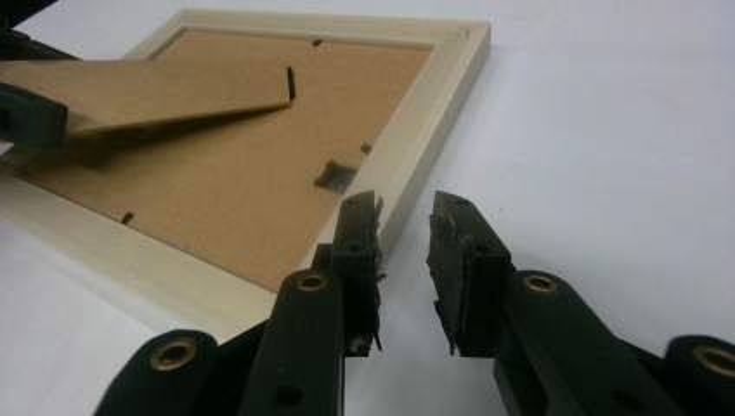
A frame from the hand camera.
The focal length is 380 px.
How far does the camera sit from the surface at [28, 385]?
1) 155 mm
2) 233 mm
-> 1)
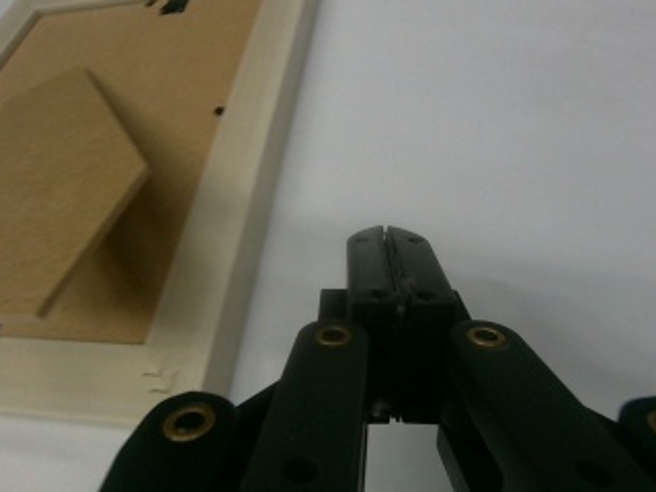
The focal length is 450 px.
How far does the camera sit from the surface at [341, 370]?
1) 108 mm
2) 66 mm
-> 2)
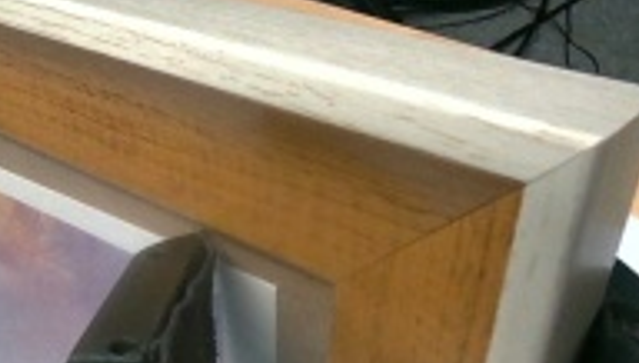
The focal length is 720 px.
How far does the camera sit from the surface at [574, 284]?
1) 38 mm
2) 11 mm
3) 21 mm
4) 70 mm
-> 4)
